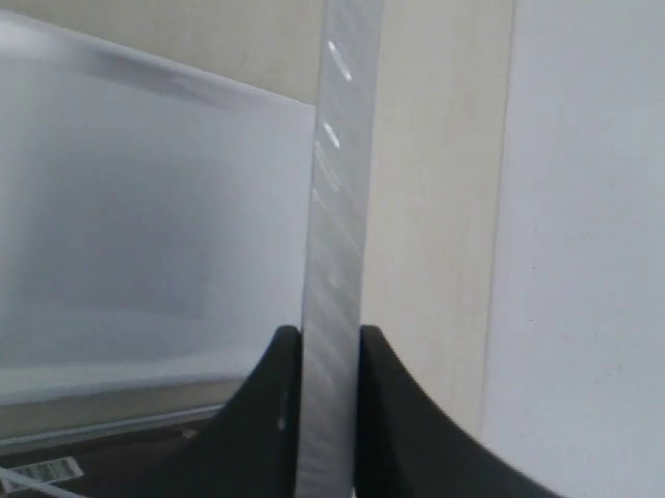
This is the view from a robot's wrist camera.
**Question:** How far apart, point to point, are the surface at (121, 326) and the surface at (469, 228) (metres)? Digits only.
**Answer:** 0.362

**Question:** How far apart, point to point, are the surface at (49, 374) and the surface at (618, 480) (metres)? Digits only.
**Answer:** 0.461

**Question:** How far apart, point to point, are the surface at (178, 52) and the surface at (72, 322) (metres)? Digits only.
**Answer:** 0.178

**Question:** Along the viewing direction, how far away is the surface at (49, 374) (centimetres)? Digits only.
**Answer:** 27.9

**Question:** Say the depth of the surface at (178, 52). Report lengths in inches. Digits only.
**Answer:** 13.1

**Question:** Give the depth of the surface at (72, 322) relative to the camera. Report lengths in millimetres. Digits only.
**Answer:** 287

